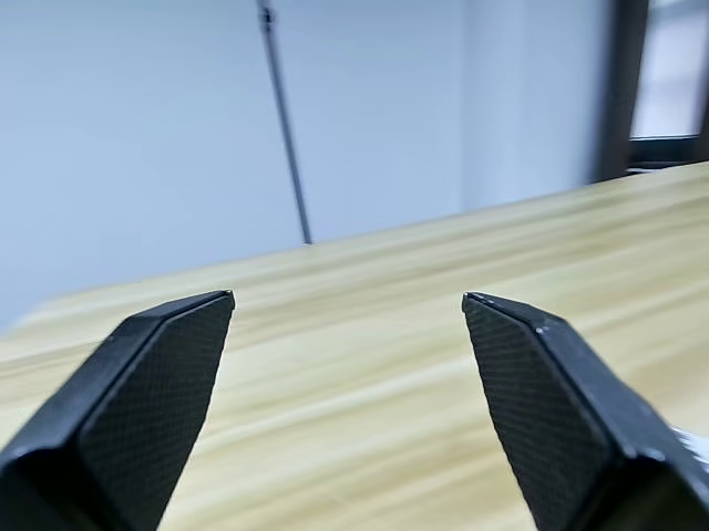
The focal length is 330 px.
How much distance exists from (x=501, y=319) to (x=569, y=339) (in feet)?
0.050

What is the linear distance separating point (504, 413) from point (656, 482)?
36 millimetres

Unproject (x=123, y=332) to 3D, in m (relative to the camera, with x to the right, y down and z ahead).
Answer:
(-0.046, 0.009, 0.066)

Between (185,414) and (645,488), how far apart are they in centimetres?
8.1

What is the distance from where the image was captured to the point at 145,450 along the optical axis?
60 mm

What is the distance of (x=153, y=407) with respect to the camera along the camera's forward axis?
0.063 meters

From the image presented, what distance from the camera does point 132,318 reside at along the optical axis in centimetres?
7.0

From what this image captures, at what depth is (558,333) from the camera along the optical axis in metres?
0.066

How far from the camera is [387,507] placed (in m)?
0.218

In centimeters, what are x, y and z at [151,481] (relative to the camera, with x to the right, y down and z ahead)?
(-3.8, 3.7, 6.2)

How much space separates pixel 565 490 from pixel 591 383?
0.018m

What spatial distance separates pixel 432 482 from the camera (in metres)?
0.230

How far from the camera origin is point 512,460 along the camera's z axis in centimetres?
7.5

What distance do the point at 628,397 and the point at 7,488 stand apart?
0.089 metres

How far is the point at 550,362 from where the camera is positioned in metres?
0.060

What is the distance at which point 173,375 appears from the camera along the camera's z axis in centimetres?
6.9

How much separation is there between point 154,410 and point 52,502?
0.062 ft

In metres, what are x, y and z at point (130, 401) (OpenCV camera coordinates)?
(-0.039, 0.020, 0.057)
